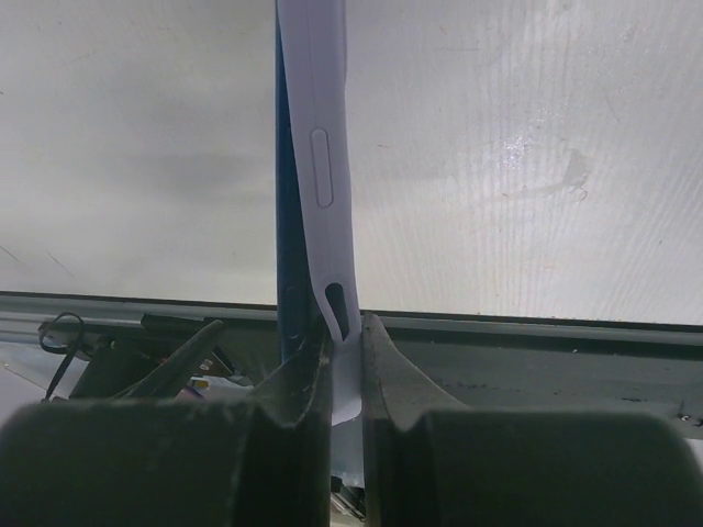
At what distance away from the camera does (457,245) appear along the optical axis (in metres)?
0.23

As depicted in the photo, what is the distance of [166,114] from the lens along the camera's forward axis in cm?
19.4

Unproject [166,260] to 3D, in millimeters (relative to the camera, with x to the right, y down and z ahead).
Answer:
(-127, -3, 292)

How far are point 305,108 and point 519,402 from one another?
339 millimetres

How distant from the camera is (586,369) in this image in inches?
11.94

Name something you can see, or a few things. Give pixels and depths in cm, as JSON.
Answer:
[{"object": "phone case", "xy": [325, 165], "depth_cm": 10.1}]

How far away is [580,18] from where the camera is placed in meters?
0.14

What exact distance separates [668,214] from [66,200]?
0.32 meters

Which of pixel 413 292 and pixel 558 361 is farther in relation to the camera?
pixel 558 361

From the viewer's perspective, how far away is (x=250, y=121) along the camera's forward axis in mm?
189

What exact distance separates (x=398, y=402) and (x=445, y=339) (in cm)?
24.3

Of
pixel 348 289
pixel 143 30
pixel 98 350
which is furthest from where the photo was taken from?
pixel 98 350

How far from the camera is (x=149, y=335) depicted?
38.3cm

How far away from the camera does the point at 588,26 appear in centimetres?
13.6

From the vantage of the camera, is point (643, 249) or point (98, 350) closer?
point (643, 249)

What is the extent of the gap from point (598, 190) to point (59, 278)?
0.38 m

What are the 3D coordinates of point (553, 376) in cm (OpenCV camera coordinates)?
(15.1, 8.3, 31.8)

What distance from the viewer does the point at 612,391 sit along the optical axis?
0.32 meters
